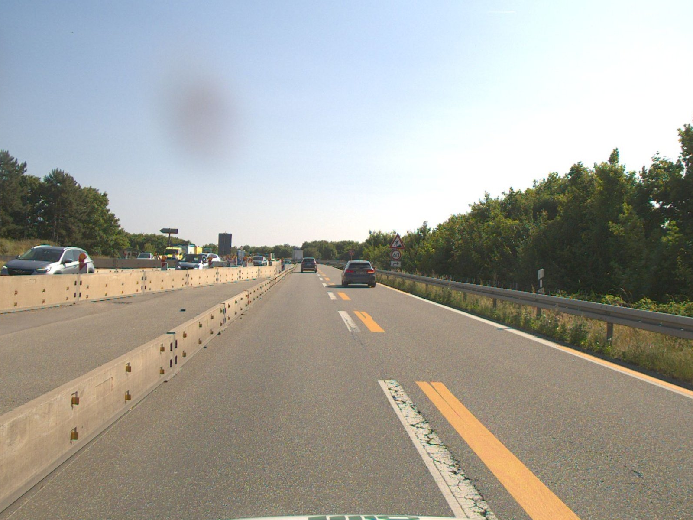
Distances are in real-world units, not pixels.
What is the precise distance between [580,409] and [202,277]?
97.3 ft

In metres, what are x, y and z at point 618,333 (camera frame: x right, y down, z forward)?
(5.19, 1.34, 13.52)

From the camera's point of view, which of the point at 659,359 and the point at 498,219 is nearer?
the point at 659,359

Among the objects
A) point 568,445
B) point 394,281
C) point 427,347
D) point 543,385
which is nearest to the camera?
point 568,445

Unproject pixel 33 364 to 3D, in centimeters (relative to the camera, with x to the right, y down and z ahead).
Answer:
(-423, 134, 935)

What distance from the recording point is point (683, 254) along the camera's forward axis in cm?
1953

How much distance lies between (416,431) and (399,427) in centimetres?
23

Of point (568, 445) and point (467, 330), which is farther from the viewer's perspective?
point (467, 330)

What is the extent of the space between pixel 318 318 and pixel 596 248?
1264 cm

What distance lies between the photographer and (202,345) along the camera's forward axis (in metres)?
11.3

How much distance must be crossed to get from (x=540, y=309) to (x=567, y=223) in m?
12.1

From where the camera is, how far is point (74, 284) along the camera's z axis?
67.9 feet

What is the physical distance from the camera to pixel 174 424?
6226mm

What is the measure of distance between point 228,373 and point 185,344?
0.96 metres

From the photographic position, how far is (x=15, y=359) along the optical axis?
9769 millimetres

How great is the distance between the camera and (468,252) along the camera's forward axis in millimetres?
40030

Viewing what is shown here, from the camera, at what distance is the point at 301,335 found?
1368 cm

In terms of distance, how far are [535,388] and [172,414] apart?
4.34 meters

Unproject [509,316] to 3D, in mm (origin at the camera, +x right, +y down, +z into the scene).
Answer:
(4217, 1394, 18221)

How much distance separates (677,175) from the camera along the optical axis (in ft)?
72.6

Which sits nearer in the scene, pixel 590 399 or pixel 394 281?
pixel 590 399

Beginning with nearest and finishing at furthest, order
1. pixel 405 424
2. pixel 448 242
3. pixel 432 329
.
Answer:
pixel 405 424
pixel 432 329
pixel 448 242

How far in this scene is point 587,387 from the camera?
8.65 m
